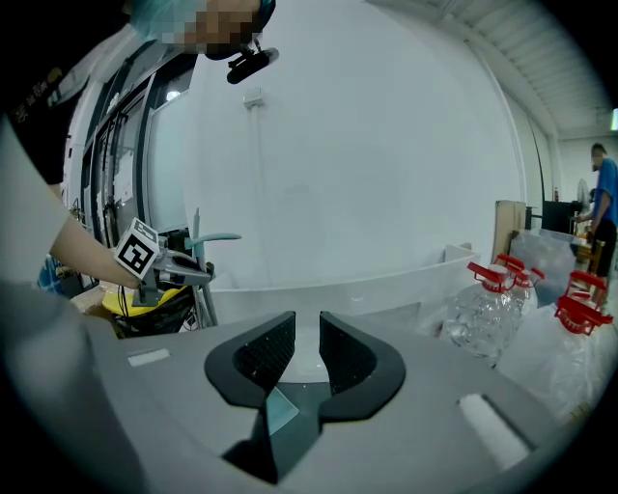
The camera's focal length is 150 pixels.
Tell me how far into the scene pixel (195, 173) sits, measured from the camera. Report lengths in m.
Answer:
It's 0.501 meters away.
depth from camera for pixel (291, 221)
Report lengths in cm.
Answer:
Roughly 54.9 centimeters.
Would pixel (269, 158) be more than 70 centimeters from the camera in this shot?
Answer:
nope
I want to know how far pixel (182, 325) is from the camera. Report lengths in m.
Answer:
Estimated at 0.382 meters.
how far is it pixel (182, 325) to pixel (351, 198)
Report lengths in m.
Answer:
It comes to 0.781 meters.
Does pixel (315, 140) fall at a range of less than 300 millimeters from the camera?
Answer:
nope
